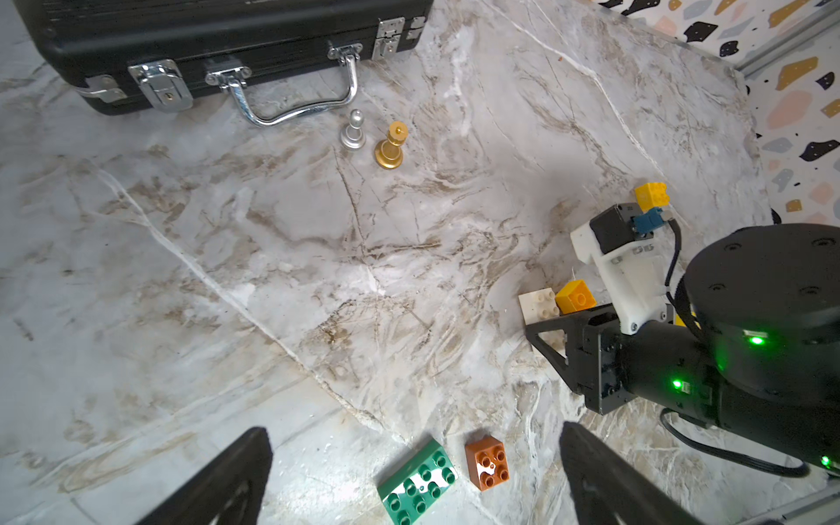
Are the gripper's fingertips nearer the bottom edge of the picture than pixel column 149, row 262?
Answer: yep
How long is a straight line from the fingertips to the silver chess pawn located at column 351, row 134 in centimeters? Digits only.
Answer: 26.4
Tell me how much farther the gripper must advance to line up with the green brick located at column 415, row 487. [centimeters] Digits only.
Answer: 8.1
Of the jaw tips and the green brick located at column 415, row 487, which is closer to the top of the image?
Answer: the jaw tips
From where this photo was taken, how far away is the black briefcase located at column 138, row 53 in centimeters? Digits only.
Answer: 19.6
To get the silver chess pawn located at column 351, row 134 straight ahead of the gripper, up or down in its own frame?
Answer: up
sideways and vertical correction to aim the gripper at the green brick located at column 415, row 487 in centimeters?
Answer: right 0.1, down 17.2
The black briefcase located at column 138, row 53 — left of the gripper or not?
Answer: yep
